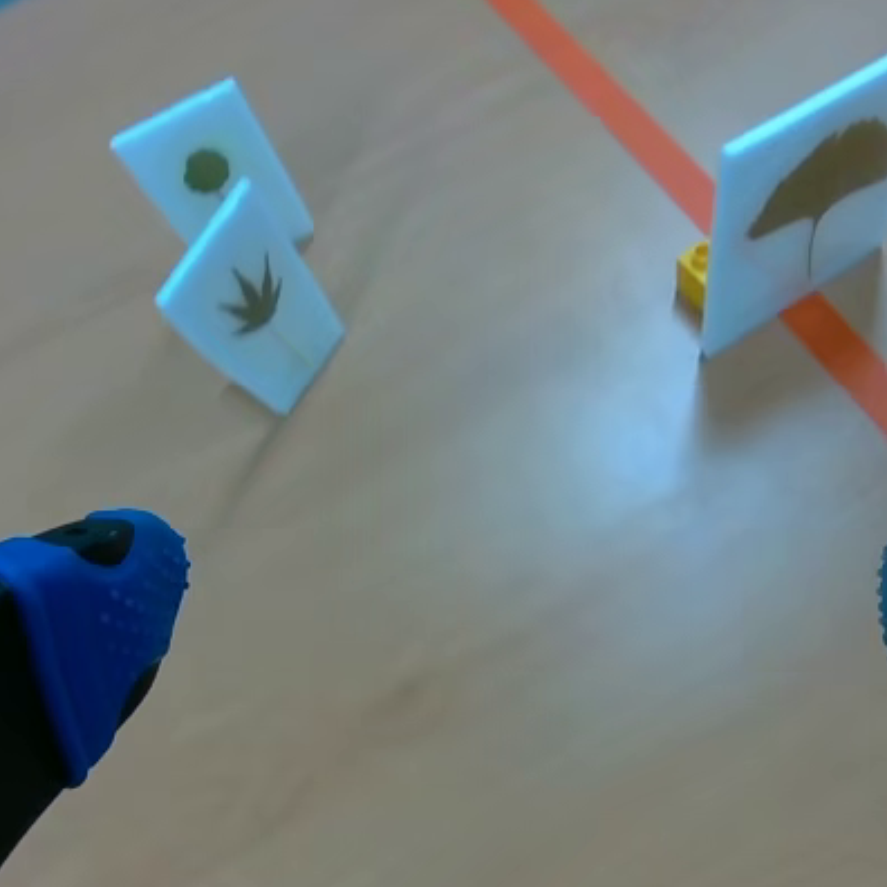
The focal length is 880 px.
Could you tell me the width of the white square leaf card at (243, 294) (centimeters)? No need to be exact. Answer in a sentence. Width-wise, the white square leaf card at (243, 294) comes in at 6 centimetres.
